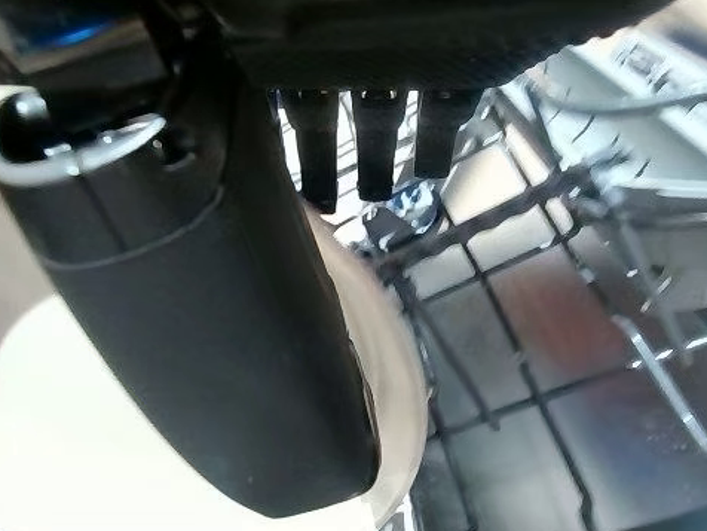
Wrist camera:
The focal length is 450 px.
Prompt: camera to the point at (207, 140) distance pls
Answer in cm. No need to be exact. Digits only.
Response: 5

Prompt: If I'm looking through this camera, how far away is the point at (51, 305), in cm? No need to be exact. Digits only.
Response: 17

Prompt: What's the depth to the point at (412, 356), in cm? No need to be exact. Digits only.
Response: 12

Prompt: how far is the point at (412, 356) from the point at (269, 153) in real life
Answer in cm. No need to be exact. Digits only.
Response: 8

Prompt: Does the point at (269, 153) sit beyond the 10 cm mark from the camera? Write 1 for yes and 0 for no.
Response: 0

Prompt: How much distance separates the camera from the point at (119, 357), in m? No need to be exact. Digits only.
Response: 0.06

